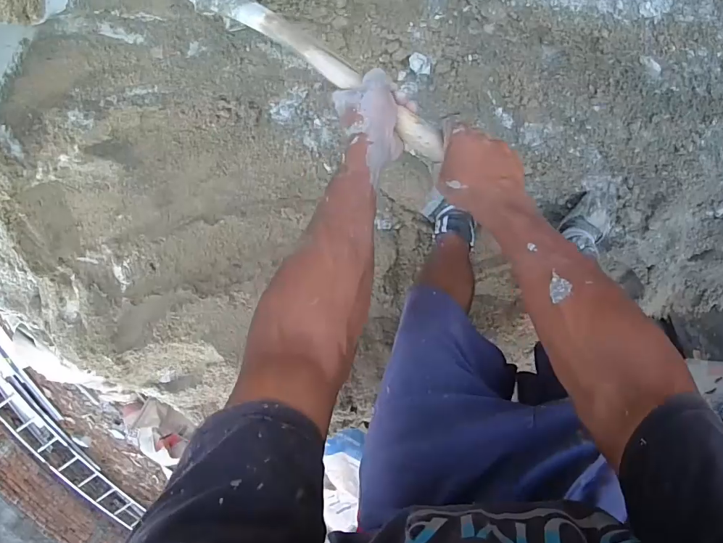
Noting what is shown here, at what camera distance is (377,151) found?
0.449m

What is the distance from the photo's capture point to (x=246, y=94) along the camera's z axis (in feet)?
2.766

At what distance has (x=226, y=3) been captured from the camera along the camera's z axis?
1.902 ft

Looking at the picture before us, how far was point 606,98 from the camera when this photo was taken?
63.5 centimetres

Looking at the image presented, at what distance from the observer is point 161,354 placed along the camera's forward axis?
0.852 m

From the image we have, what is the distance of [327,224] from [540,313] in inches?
7.68

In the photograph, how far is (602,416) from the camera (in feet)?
0.887

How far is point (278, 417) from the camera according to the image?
10.23 inches

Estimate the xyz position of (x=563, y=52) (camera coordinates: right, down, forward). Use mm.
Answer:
(347, -361, 635)

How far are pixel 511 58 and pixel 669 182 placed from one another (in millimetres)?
374

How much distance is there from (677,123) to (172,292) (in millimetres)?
982

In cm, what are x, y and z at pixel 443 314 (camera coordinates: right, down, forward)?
(12.0, 6.6, 65.3)

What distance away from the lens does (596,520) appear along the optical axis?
238 mm

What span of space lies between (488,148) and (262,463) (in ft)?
1.157

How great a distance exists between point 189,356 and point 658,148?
3.239 ft

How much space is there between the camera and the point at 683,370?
237 millimetres

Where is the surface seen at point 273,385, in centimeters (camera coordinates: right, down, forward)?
(-5.7, 7.6, 28.4)

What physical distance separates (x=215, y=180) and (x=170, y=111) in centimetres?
18.5
